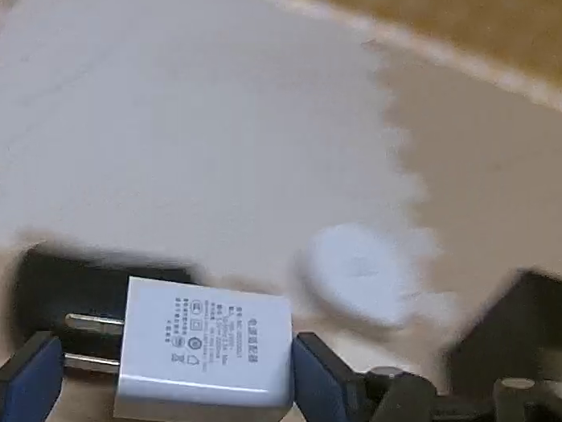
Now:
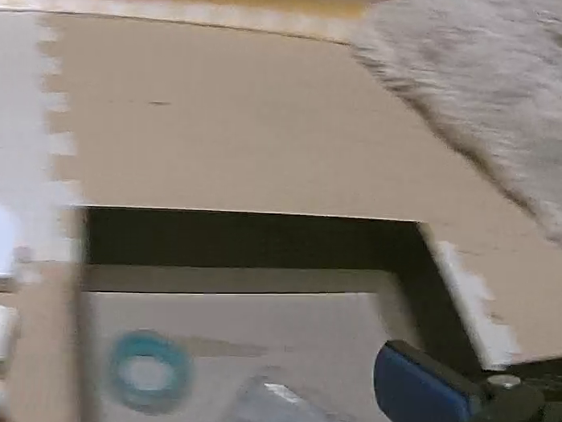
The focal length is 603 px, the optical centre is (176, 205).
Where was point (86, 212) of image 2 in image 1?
[524, 274]
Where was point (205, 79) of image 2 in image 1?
[524, 151]
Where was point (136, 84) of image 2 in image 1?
[468, 139]
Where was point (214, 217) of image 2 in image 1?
out of view
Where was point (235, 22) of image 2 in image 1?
[538, 98]
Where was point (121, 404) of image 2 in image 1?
out of view
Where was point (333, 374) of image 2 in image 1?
out of view
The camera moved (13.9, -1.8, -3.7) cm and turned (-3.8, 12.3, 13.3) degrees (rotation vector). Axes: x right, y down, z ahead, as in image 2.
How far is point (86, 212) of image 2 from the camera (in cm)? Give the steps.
In image 1: (524, 274)
Lens distortion: too large to triangulate
Estimated depth ~ 28.2 cm
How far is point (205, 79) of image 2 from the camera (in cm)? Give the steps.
In image 1: (524, 151)
Lens distortion: too large to triangulate
Estimated depth ~ 50.2 cm
